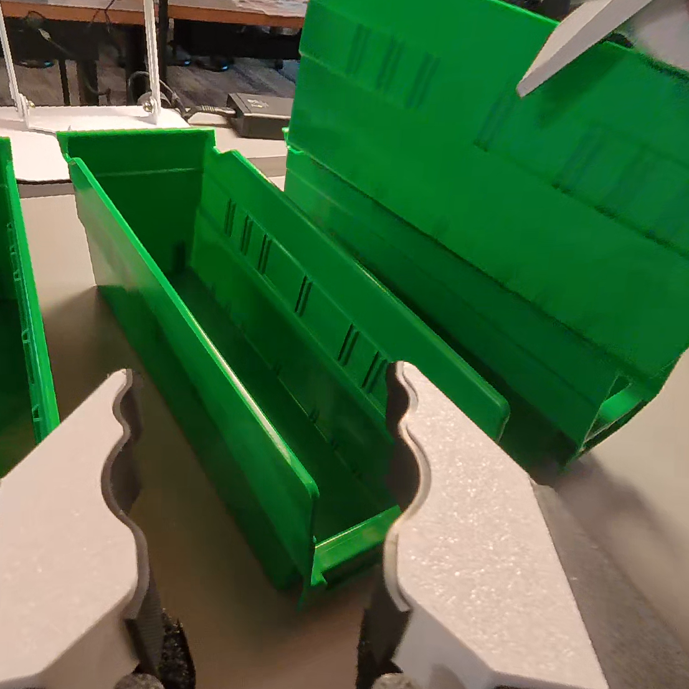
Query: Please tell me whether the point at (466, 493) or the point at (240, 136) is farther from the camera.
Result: The point at (240, 136)
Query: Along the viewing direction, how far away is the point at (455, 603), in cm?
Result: About 6.9 cm
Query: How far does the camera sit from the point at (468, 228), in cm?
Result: About 29.9 cm
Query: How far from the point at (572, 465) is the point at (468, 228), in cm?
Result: About 17.8 cm
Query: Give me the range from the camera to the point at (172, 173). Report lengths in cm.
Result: About 35.7 cm
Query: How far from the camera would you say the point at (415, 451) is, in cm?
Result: About 10.0 cm
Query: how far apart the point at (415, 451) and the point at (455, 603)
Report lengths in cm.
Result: About 3.5 cm
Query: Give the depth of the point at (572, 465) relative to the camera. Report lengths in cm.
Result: About 35.8 cm
